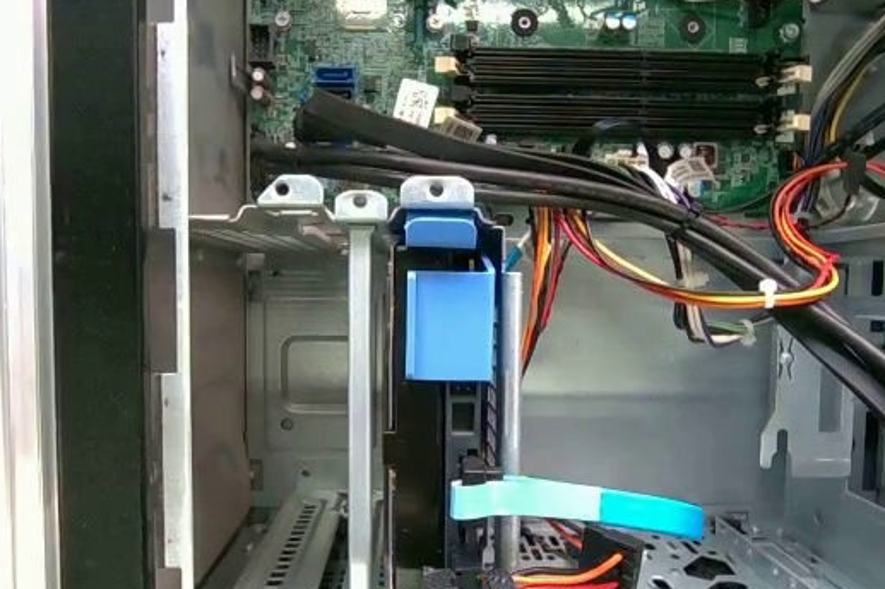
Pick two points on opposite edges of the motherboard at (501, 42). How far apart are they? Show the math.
True size ≈ 23.0 cm
Edges: (248, 22), (777, 65)
Apparent size = √((777 - 248)² + (65 - 22)²) = 531 px
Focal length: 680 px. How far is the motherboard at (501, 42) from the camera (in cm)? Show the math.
Distance from the camera = focal length · true size / apparent size = 680 · 23.0 / 531 = 29.5 cm
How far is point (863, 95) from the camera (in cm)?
30.5
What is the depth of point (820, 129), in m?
0.29
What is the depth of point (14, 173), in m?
0.31
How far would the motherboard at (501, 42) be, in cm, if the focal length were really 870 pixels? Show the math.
Distance from the camera = focal length · true size / apparent size = 870 · 23.0 / 531 = 37.7 cm
